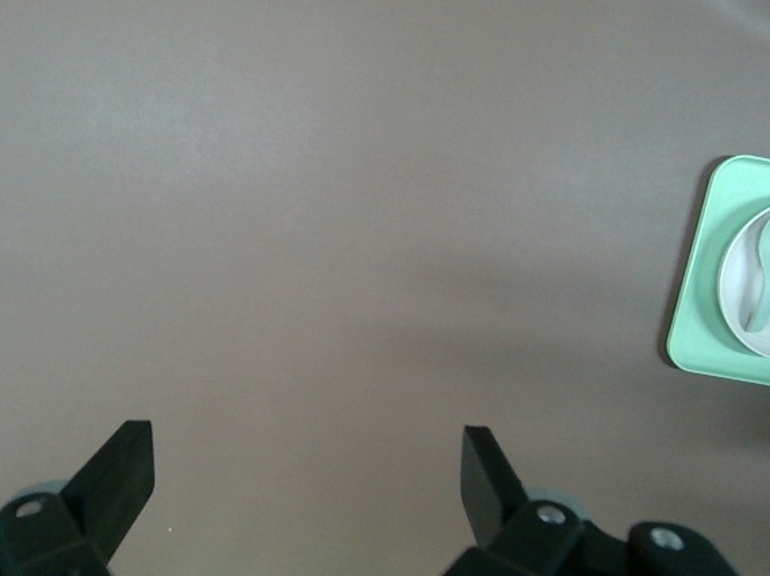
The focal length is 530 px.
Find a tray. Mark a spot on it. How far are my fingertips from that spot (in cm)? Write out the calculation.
Where the fingertips would meet: at (308, 455), depth ≈ 16.4 cm
Tray: at (703, 292), depth ≈ 63.0 cm
Forward = object depth - fingertip depth = 63.0 - 16.4 = 46.6 cm
Right of the fingertips ≈ 44.9 cm
Down from the fingertips ≈ -1.9 cm
Total distance = sqrt(forward^2 + right^2 + down^2) = sqrt(46.6^2 + 44.9^2 + (-1.9)^2) = 64.7 cm
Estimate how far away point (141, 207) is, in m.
0.626
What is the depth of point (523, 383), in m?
0.650
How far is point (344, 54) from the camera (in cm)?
60.5
